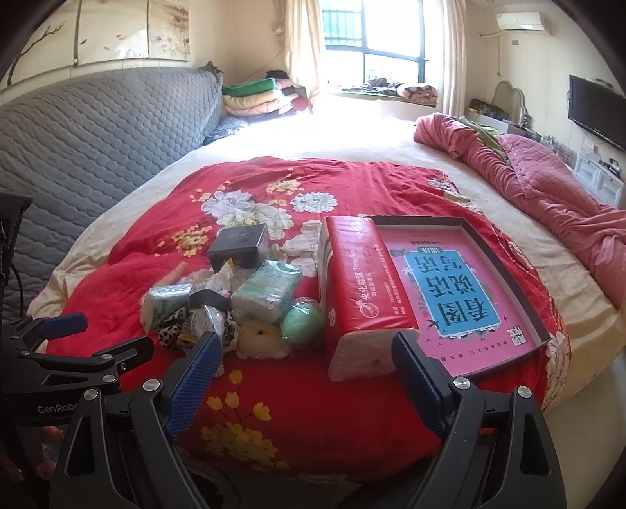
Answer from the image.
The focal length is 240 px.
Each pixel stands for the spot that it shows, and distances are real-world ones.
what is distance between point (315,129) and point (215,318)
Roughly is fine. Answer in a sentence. A straight line from point (315,129) to point (215,318) would be 53 in long.
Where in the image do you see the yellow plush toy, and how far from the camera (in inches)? (260,337), 10 in
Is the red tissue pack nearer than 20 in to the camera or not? Yes
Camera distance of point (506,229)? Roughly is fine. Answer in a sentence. Looking through the camera, point (506,229) is about 17 in away.
